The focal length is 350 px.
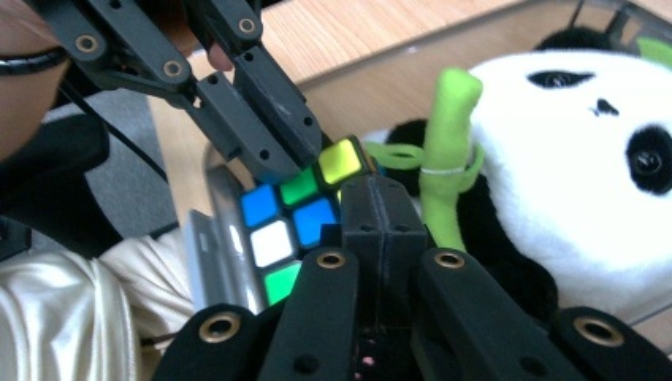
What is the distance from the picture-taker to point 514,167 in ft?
0.450

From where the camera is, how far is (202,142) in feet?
1.127

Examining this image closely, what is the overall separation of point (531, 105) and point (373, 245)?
11.0 centimetres

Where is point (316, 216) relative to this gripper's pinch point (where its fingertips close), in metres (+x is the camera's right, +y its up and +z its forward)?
(-0.016, -0.001, 0.018)

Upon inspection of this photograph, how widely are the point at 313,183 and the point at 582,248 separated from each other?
0.349 ft

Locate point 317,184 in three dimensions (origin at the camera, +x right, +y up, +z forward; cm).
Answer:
(-0.6, 0.2, 13.2)

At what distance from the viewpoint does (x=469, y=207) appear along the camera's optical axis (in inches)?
5.76

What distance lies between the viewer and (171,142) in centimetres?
35.1

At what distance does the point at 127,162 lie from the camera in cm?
125.5

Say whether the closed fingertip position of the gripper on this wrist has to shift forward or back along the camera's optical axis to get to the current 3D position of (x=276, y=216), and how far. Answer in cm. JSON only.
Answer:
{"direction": "forward", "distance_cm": 2.2}

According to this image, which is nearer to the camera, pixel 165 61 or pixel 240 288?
pixel 165 61

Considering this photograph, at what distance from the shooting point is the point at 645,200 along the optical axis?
0.127 metres

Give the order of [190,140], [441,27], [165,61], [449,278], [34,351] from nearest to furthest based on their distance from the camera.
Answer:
[449,278], [165,61], [34,351], [190,140], [441,27]

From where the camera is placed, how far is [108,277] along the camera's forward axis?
322mm

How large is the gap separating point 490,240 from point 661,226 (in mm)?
58

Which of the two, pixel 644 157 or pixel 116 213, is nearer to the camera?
pixel 644 157

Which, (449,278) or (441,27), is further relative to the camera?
(441,27)

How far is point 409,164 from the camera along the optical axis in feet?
0.483

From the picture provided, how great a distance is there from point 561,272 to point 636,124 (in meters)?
0.064

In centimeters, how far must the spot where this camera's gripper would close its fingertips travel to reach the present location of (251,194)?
5.3

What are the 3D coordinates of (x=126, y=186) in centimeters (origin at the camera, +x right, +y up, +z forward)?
(-73.1, 1.7, 119.9)

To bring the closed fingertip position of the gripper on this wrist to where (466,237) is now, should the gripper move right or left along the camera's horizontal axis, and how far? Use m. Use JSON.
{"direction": "right", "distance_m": 0.047}

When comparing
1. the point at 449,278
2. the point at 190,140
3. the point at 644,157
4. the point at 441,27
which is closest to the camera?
the point at 449,278

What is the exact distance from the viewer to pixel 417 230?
0.078 m

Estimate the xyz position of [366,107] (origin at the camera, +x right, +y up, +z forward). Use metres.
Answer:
(0.032, 0.085, 0.347)

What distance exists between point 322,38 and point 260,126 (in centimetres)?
34.8

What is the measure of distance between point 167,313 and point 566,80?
0.352m
